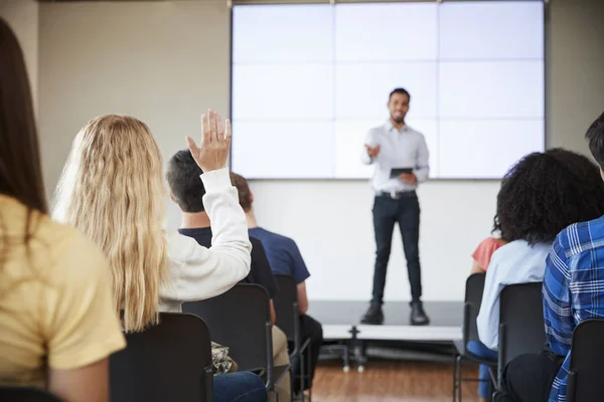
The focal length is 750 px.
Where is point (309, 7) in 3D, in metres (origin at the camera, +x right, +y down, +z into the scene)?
(0.07, -1.68, 6.46)

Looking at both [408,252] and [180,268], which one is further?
[408,252]

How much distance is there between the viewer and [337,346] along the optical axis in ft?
17.5

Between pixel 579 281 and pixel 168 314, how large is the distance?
1015 millimetres

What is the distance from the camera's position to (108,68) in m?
6.70

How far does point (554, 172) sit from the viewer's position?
8.60ft

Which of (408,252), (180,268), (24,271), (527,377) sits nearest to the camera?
(24,271)

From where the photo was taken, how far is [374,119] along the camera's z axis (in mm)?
6340

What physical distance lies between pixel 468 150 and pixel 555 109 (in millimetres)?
806

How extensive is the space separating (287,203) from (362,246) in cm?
76

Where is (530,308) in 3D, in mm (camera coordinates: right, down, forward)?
(796, 375, 2604)

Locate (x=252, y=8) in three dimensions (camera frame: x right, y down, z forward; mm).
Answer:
(-434, -1679, 6492)

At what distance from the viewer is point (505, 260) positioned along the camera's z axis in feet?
8.79

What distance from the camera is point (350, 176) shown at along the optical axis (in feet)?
21.1

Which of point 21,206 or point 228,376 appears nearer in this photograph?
point 21,206

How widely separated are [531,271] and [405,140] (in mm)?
2967

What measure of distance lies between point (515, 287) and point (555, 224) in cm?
27

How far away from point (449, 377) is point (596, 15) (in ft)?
11.3

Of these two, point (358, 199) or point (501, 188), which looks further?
point (358, 199)

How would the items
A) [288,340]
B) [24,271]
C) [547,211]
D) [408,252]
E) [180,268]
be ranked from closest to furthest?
[24,271] → [180,268] → [547,211] → [288,340] → [408,252]

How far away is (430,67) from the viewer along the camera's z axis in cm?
634

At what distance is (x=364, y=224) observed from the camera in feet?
21.4

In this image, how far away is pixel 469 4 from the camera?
6.31 m
